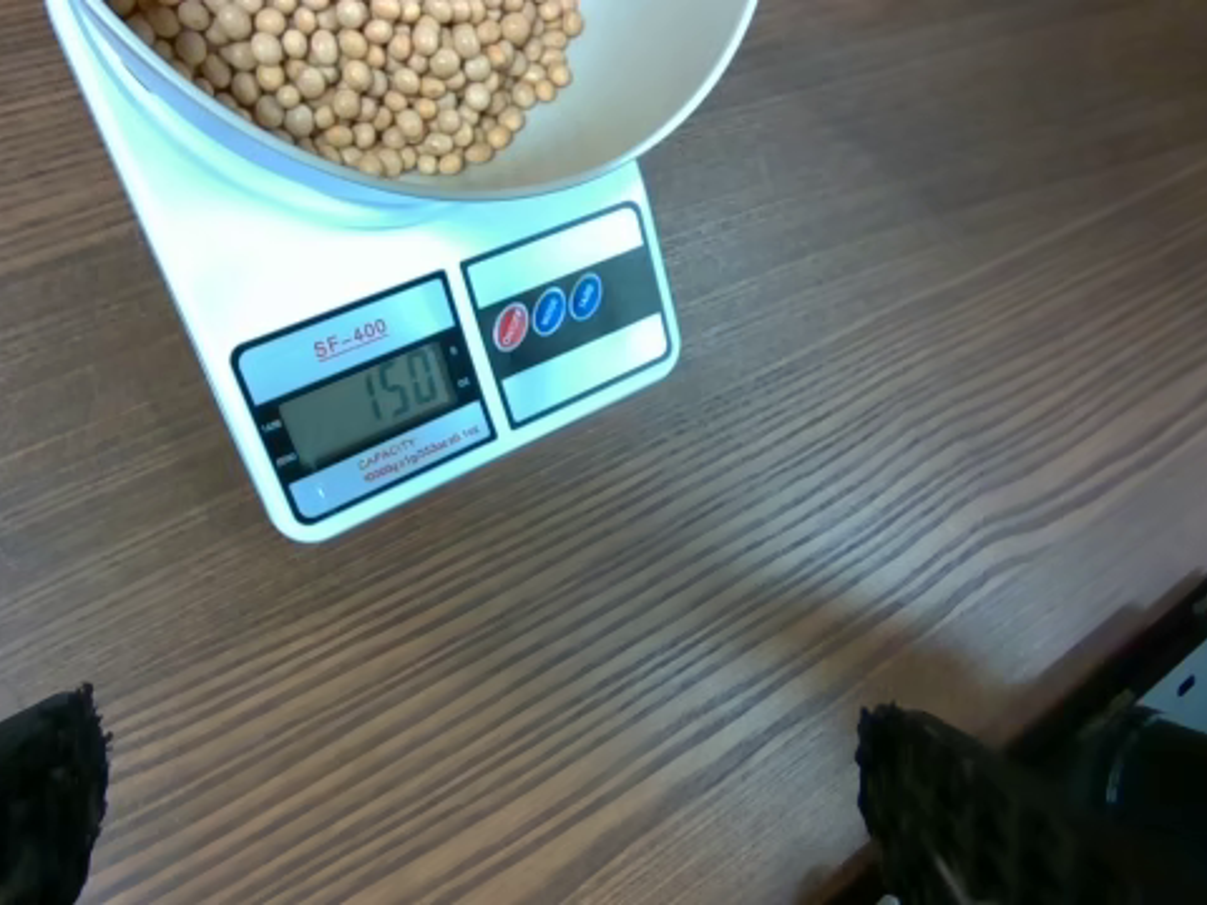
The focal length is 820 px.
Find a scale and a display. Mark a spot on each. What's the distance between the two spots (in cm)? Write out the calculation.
Scale: at (418, 328), depth ≈ 24.3 cm
Display: at (353, 413), depth ≈ 23.9 cm
Difference in the image plane ≈ 3.2 cm
Depth difference = 24.3 - 23.9 = 0.4 cm
Straight-line distance = √(difference in the image plane² + depth difference²) = √(3.2² + 0.4²) = 3.2 cm
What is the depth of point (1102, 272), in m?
0.410
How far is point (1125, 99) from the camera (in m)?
0.410
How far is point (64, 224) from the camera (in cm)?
22.1
